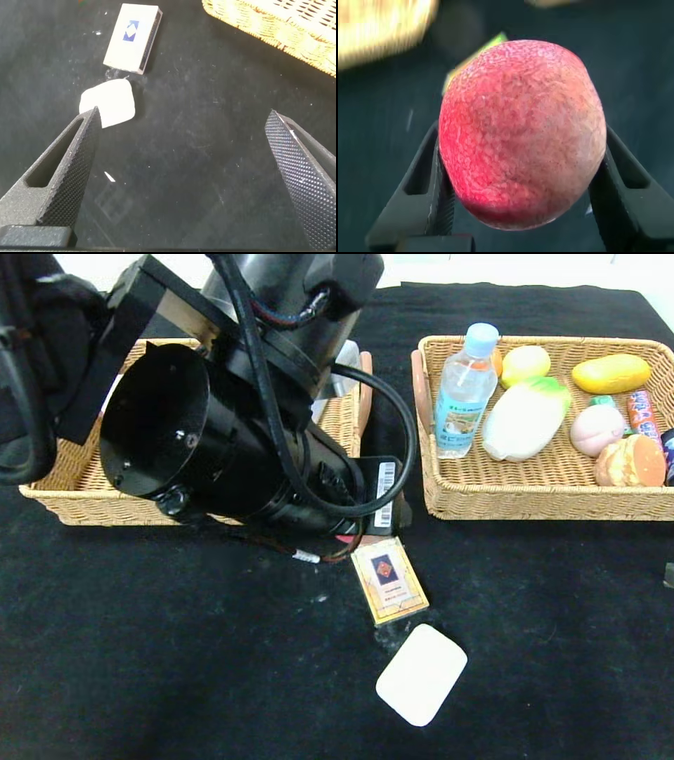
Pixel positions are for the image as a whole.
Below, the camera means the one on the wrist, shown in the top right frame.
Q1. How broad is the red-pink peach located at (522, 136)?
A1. Around 2.1 inches.

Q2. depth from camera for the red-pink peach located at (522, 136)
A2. Around 2.5 inches.

